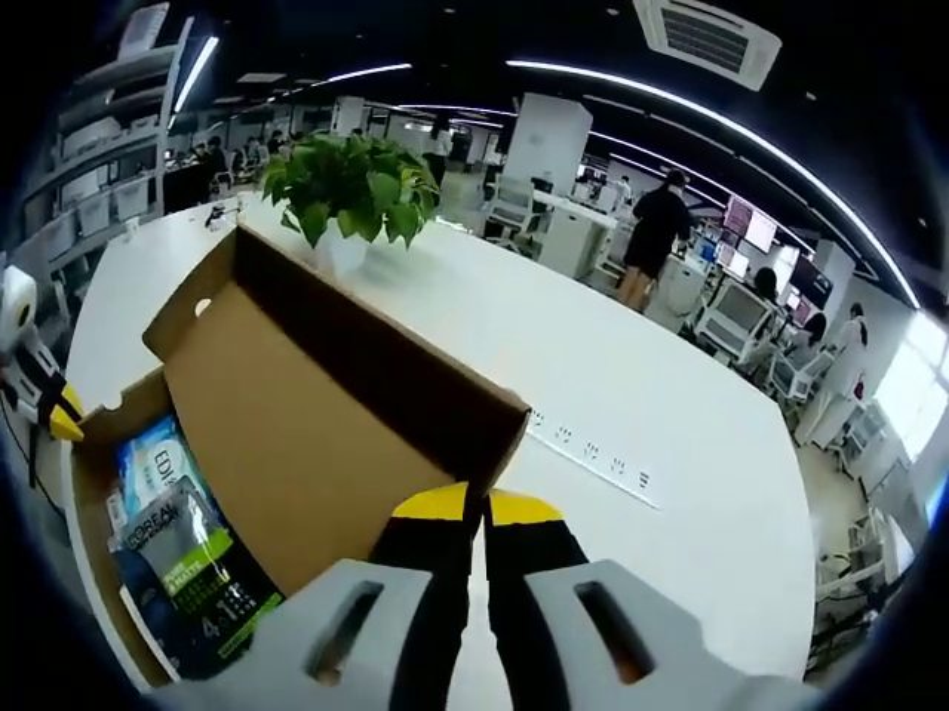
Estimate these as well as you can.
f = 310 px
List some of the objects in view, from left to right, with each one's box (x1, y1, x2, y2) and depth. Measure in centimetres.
- green potted plant: [262, 135, 439, 271]; 45.2 cm
- office chair: [486, 175, 540, 256]; 299.1 cm
- white power strip: [528, 409, 661, 510]; 35.7 cm
- white desk: [534, 190, 617, 278]; 273.9 cm
- office chair: [691, 278, 774, 364]; 173.0 cm
- computer monitor: [716, 243, 749, 281]; 214.5 cm

